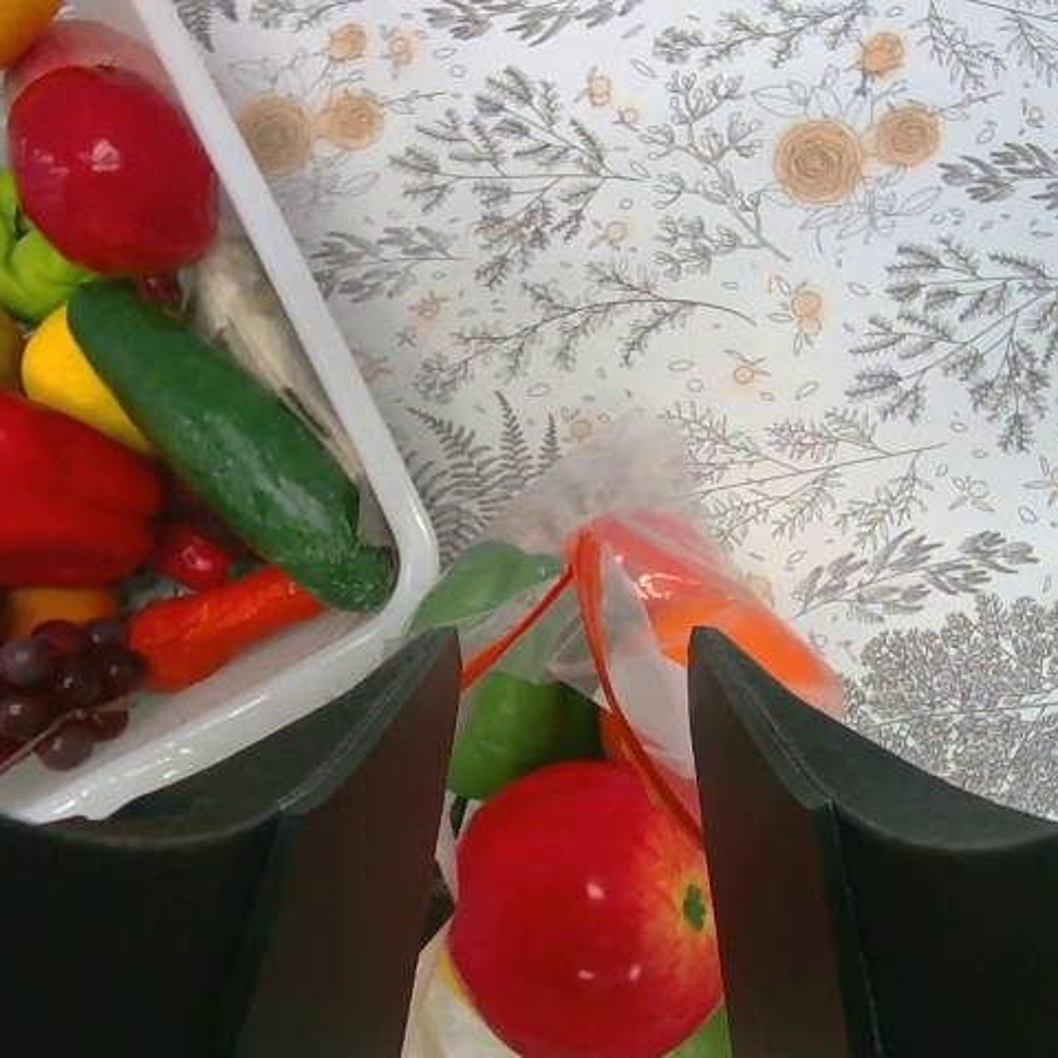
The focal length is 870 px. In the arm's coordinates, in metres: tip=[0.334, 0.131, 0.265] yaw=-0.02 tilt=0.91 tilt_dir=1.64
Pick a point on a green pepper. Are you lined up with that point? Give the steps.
Green pepper: pixel (12, 263)
Spot straight below the gripper: (620, 613)
Gap right in the picture: about -0.261 m
Gap up in the picture: about 0.142 m
Picture right, in the arm's axes = (cos(yaw), sin(yaw)) = (cos(-0.02), sin(-0.02)) = (1.000, -0.020)
Picture up, in the arm's axes = (-sin(yaw), cos(yaw)) = (0.020, 1.000)
Move = gap right * picture right + gap up * picture up = -0.261 * (1.000, -0.020) + 0.142 * (0.020, 1.000) = (-0.258, 0.147) m
Goal = tip + move = (0.334, 0.131) + (-0.258, 0.147) = (0.076, 0.278) m
Length of the move = sqrt((-0.258)^2 + 0.147^2) = 0.297 m
Lined up (within 0.02 m)? 0.297 >= 0.02, so no
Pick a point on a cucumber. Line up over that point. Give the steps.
Cucumber: pixel (217, 428)
Spot straight below the gripper: (620, 613)
Gap right in the picture: about -0.146 m
Gap up in the picture: about 0.063 m
Picture right, in the arm's axes = (cos(yaw), sin(yaw)) = (cos(-0.02), sin(-0.02)) = (1.000, -0.020)
Picture up, in the arm's axes = (-sin(yaw), cos(yaw)) = (0.020, 1.000)
Move = gap right * picture right + gap up * picture up = -0.146 * (1.000, -0.020) + 0.063 * (0.020, 1.000) = (-0.145, 0.066) m
Goal = tip + move = (0.334, 0.131) + (-0.145, 0.066) = (0.189, 0.197) m
Length of the move = sqrt((-0.145)^2 + 0.066^2) = 0.159 m
Lined up before the move (within 0.02 m)? 0.159 >= 0.02, so no
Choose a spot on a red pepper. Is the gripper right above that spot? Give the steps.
Red pepper: pixel (16, 497)
Spot straight below the gripper: (620, 613)
Gap right in the picture: about -0.223 m
Gap up in the picture: about 0.040 m
Picture right, in the arm's axes = (cos(yaw), sin(yaw)) = (cos(-0.02), sin(-0.02)) = (1.000, -0.020)
Picture up, in the arm's axes = (-sin(yaw), cos(yaw)) = (0.020, 1.000)
Move = gap right * picture right + gap up * picture up = -0.223 * (1.000, -0.020) + 0.040 * (0.020, 1.000) = (-0.222, 0.044) m
Goal = tip + move = (0.334, 0.131) + (-0.222, 0.044) = (0.112, 0.175) m
Length of the move = sqrt((-0.222)^2 + 0.044^2) = 0.226 m
Lined up (within 0.02 m)? 0.226 >= 0.02, so no
